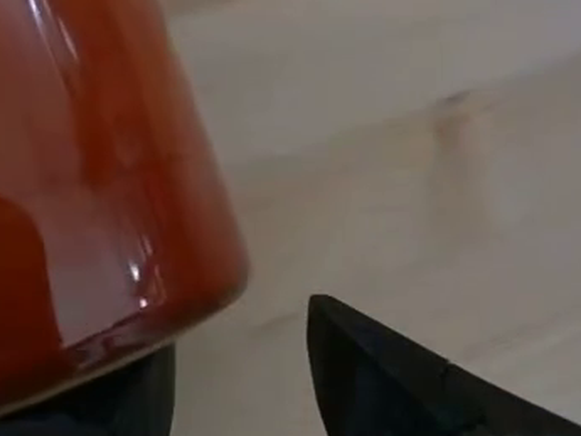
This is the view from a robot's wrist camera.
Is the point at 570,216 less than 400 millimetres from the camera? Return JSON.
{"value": true}
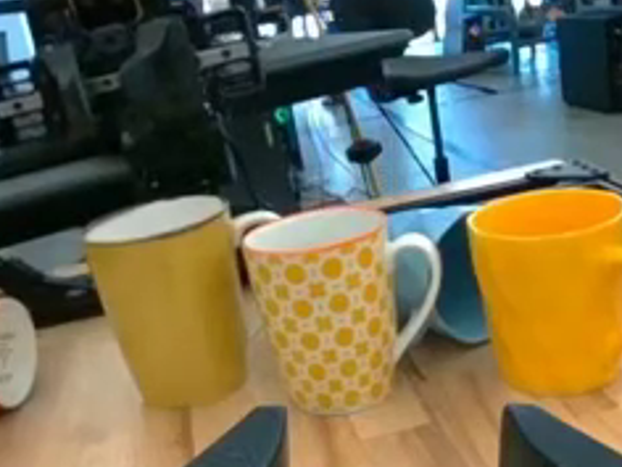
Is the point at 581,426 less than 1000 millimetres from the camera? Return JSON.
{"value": true}
